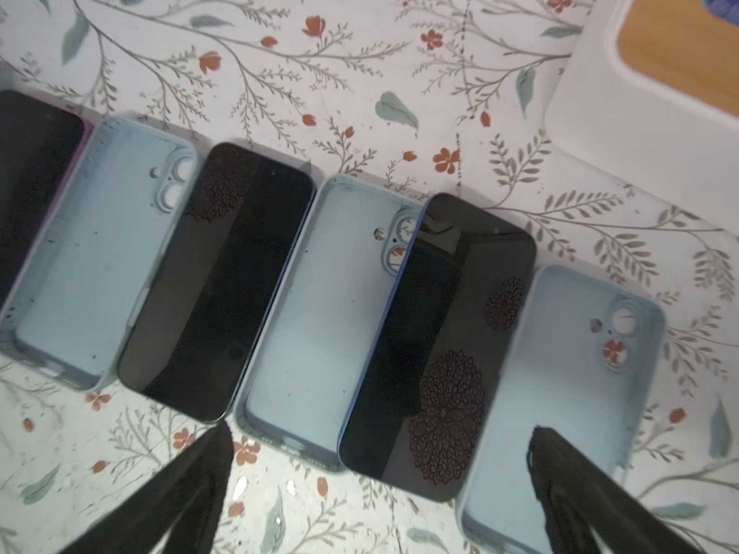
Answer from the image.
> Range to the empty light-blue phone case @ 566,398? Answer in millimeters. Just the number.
174
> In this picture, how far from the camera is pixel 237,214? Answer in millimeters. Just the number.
192
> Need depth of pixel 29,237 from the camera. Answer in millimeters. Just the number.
201
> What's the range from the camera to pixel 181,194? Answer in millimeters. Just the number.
202
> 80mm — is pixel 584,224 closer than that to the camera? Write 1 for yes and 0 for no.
0
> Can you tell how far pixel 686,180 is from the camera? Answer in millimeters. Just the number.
164
